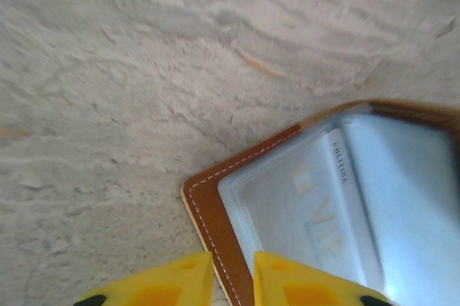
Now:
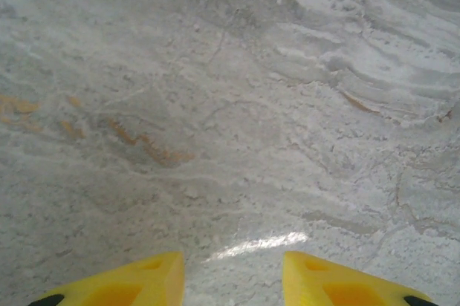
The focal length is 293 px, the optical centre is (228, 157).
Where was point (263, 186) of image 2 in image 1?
[139, 169]
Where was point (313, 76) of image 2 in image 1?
[197, 31]
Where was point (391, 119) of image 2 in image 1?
[301, 85]
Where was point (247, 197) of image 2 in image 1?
[118, 183]
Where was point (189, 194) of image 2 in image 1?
[29, 184]
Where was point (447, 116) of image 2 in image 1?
[366, 83]
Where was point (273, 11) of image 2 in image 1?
out of view
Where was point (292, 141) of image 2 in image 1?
[175, 111]
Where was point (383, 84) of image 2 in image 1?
[288, 44]
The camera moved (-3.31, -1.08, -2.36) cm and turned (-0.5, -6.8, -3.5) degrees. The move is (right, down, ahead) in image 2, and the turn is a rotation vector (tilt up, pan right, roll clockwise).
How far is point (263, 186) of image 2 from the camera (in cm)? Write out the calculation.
In image 1: (139, 169)
Lens distortion: small
With the camera's turn undone = (139, 169) rotated by (0.5, 6.8, 3.5) degrees = (175, 162)
Disparity in x = 175 - 263 = -88 px
Pixels from centre = 175 - 228 = -53 px
Depth = (focal length * move right - pixels from centre * move ahead) / disparity = (293 * (-3.31) - (-53) * (-2.36)) / (-88) = (-969.83 - 125.08) / (-88) = -1094.91 / (-88) = 12.4 cm
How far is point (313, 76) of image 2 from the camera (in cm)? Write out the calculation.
In image 1: (197, 31)
Lens distortion: small
With the camera's turn undone = (197, 31) rotated by (0.5, 6.8, 3.5) degrees = (240, 28)
Disparity in x = 240 - 313 = -73 px
Pixels from centre = 240 - 228 = 12 px
Depth = (focal length * move right - pixels from centre * move ahead) / disparity = (293 * (-3.31) - 12 * (-2.36)) / (-73) = (-969.83 - (-28.32)) / (-73) = -941.51 / (-73) = 12.9 cm
